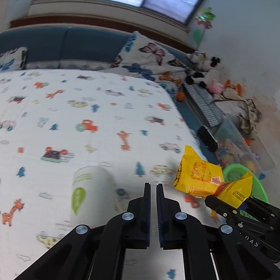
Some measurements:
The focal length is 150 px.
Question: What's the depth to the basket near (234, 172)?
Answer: 38.6 cm.

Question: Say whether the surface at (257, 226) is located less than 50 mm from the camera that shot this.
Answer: No.

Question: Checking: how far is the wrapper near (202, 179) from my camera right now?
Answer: 18.3 cm.

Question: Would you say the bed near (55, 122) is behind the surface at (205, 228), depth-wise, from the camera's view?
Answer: Yes.

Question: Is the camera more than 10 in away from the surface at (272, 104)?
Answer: Yes.

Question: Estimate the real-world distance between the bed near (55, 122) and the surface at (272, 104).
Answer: 118.6 cm.

